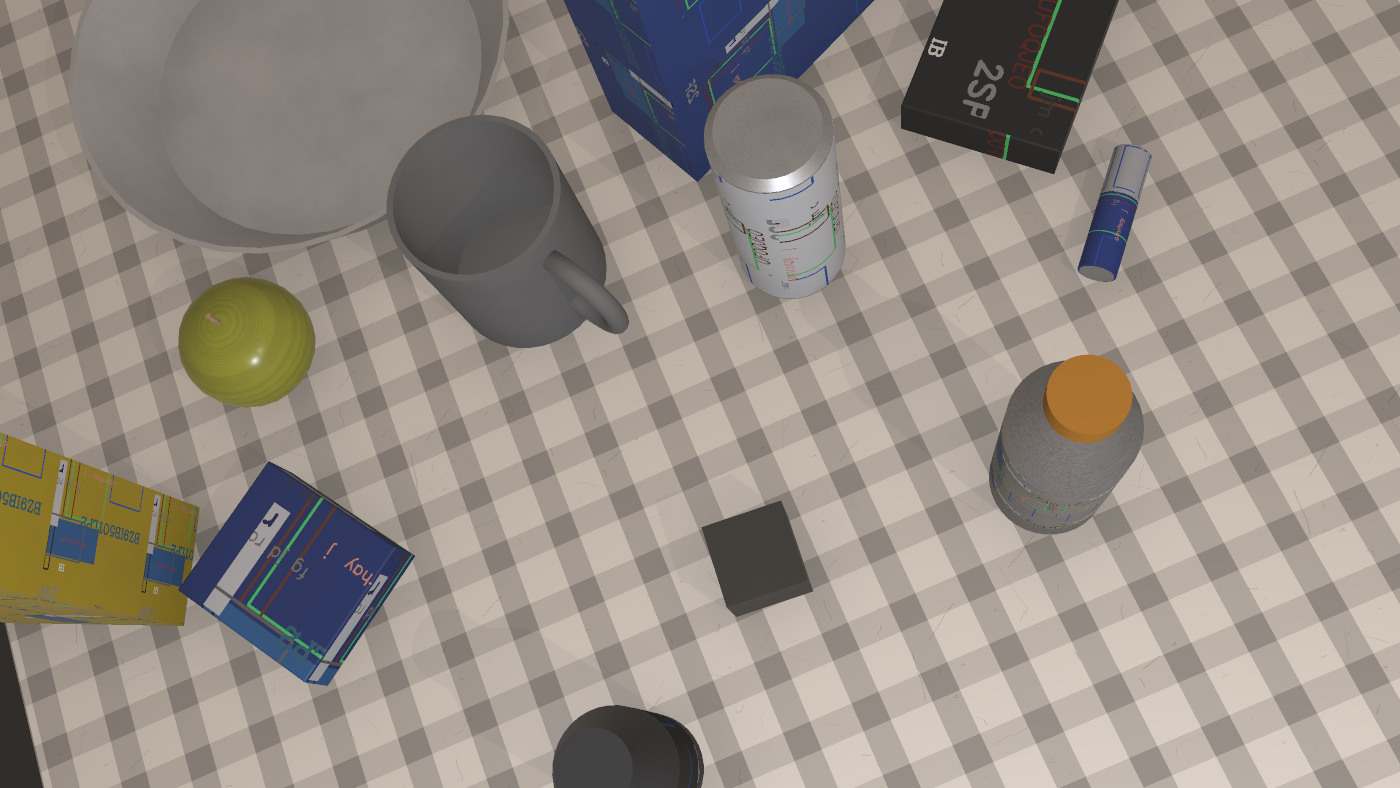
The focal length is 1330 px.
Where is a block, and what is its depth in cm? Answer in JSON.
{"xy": [757, 559], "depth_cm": 58.6}
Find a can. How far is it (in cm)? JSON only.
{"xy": [778, 183], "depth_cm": 53.0}
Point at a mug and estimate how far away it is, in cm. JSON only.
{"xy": [491, 218], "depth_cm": 68.8}
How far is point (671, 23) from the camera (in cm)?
55.3
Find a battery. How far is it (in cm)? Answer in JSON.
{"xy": [1114, 213], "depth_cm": 62.6}
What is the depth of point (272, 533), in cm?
63.3
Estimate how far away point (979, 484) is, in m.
0.619
